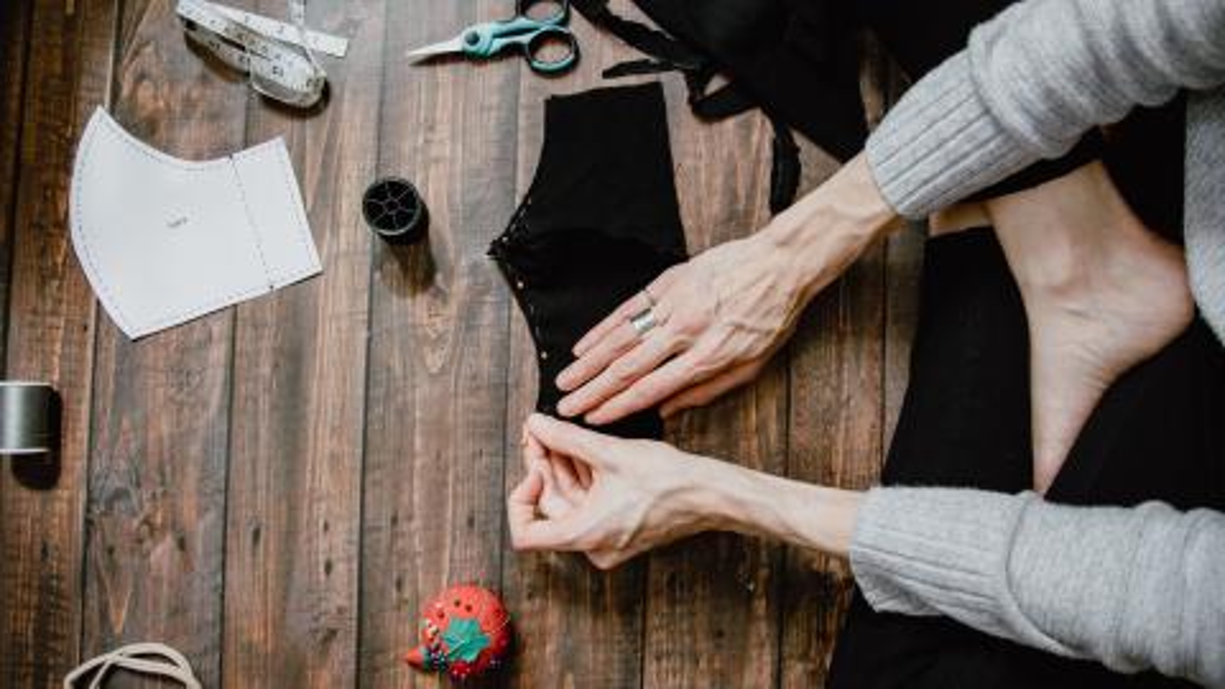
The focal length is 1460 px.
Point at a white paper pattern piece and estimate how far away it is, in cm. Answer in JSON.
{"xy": [185, 228], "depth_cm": 89.5}
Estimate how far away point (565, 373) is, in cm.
85.0
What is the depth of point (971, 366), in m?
0.77
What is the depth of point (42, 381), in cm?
90.7
